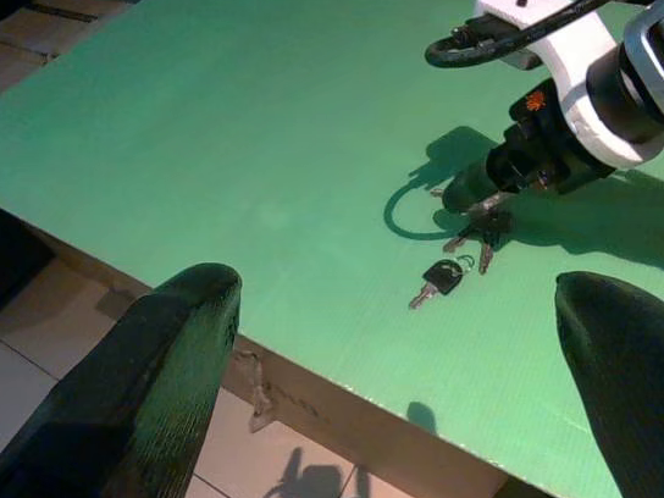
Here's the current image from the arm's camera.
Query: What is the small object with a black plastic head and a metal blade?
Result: It is a key.
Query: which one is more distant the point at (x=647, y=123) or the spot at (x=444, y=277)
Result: the spot at (x=444, y=277)
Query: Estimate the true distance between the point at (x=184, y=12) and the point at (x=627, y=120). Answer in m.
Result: about 0.486 meters
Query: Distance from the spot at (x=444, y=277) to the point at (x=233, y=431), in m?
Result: about 0.624 meters
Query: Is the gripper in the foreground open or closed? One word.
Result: Open
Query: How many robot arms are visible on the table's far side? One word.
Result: One
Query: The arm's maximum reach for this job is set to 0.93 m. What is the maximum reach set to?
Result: 0.93 m
